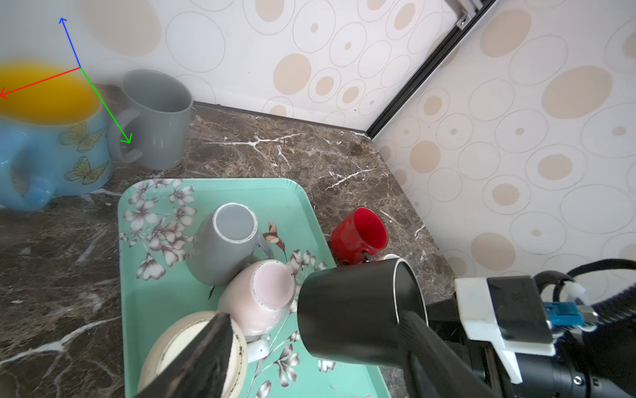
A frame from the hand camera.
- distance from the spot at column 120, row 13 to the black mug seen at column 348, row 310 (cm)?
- 52.1 cm
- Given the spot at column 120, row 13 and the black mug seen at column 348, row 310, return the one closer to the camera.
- the black mug seen at column 348, row 310
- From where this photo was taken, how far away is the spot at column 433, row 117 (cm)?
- 74.6 cm
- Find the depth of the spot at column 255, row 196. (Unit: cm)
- 42.7 cm
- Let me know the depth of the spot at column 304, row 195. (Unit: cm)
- 47.7 cm
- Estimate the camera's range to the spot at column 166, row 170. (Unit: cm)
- 36.5 cm
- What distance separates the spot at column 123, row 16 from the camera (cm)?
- 35.6 cm
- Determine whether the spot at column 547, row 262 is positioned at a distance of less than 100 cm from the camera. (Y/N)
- Y
